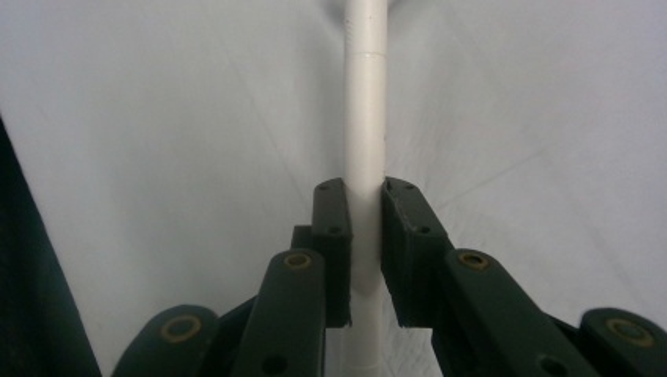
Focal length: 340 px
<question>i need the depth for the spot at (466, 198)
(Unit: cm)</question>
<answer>13.6 cm</answer>
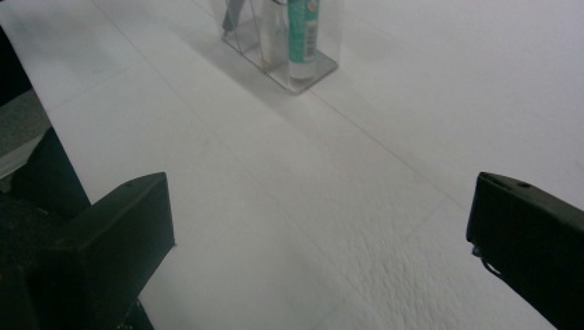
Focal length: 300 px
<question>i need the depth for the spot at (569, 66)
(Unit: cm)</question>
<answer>26.4 cm</answer>
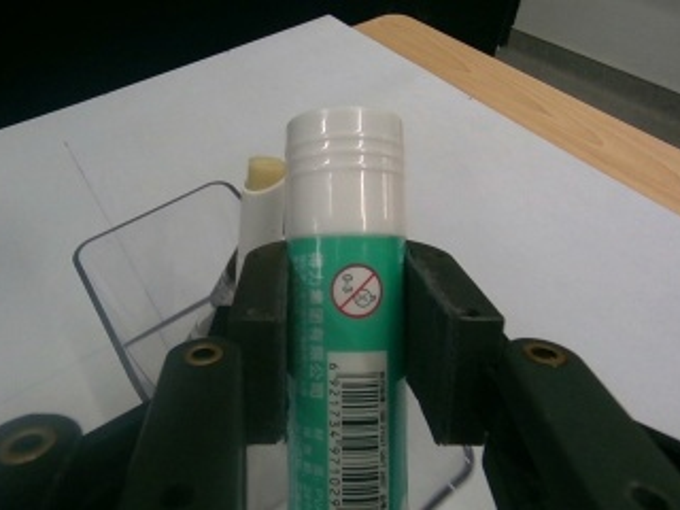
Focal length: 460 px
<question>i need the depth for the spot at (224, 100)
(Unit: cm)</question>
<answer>38.5 cm</answer>
